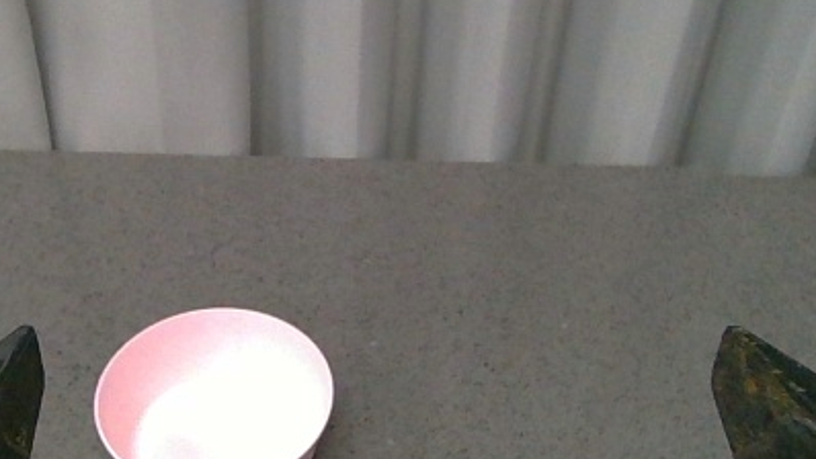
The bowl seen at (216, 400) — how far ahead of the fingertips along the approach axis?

0.262 metres

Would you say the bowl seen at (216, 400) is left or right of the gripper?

left

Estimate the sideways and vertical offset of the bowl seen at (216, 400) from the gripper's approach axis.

left: 0.055 metres, then down: 0.284 metres

